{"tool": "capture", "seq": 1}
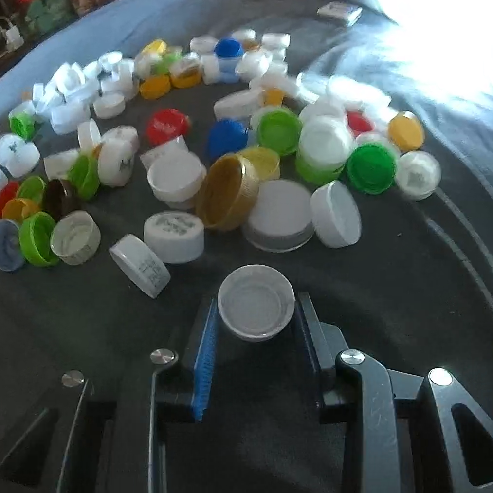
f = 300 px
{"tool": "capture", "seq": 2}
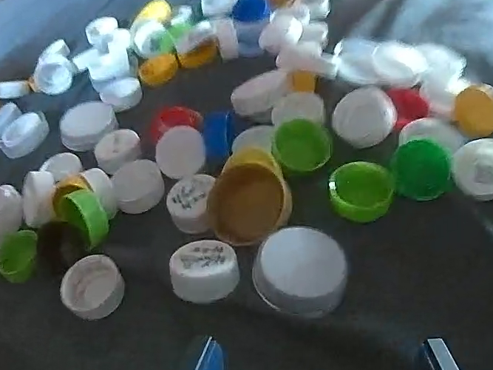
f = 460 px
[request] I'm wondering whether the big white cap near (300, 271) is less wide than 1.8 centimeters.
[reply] no
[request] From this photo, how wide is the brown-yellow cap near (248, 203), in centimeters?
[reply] 4.0 centimeters
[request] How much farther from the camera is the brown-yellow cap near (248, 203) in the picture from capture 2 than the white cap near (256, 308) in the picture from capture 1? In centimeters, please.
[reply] 9.5 centimeters
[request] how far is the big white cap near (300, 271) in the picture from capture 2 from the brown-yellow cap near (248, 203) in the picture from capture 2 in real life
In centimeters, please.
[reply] 4.1 centimeters
